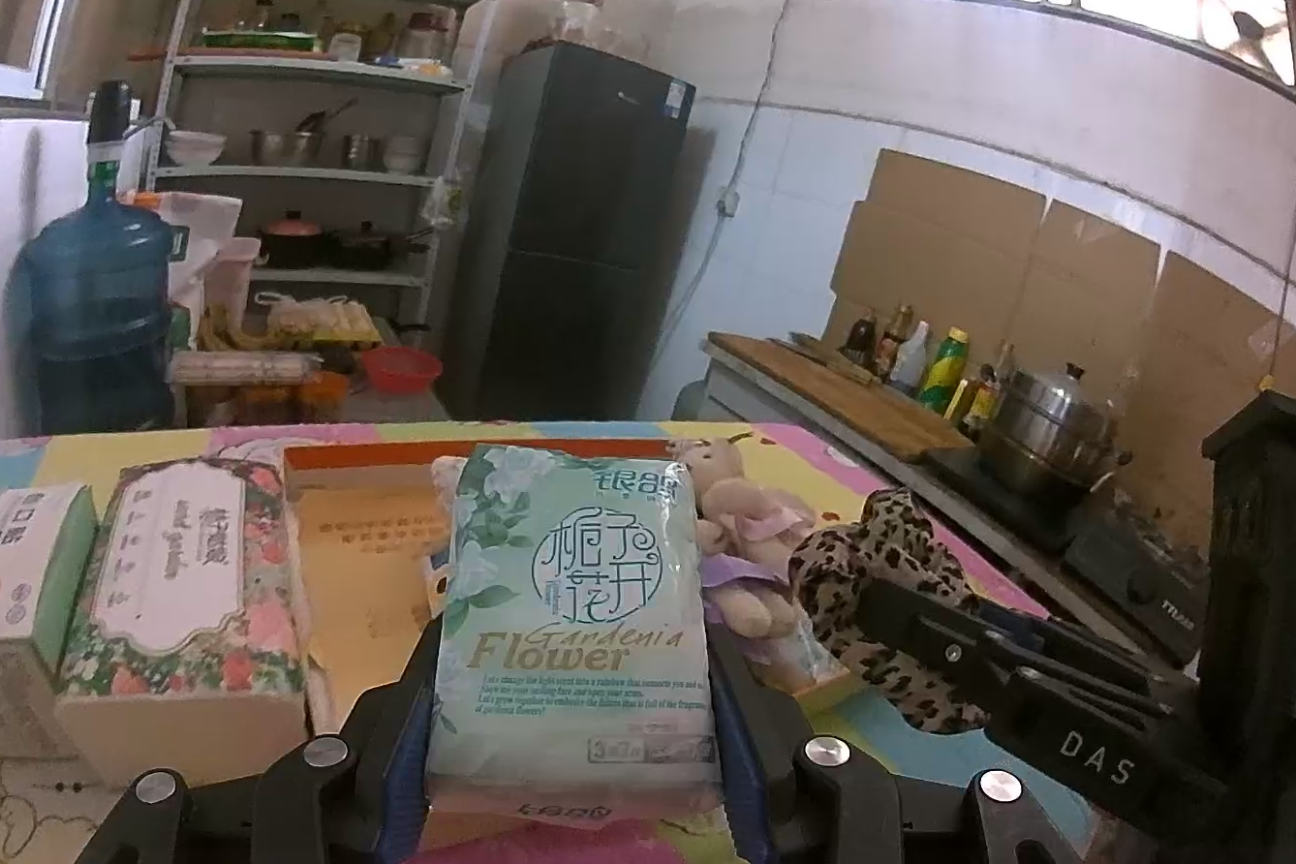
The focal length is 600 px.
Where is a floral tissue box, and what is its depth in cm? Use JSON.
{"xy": [183, 594], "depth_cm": 16.5}
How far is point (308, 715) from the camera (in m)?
0.17
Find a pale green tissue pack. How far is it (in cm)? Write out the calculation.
Pixel: (575, 623)
Endpoints: (443, 626), (705, 646)
Span in pixels = sqrt((705 - 443)**2 + (646 - 626)**2) = 263 px
Actual span ~ 4.7 cm
Distance = focal length * actual span / span in pixels = 600 * 4.7 / 263 = 10.7 cm
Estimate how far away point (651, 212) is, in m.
2.01
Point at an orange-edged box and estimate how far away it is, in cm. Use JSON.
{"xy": [362, 540], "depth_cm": 30.4}
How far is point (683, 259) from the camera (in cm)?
221.0
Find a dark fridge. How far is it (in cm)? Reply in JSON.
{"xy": [585, 235], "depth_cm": 194.5}
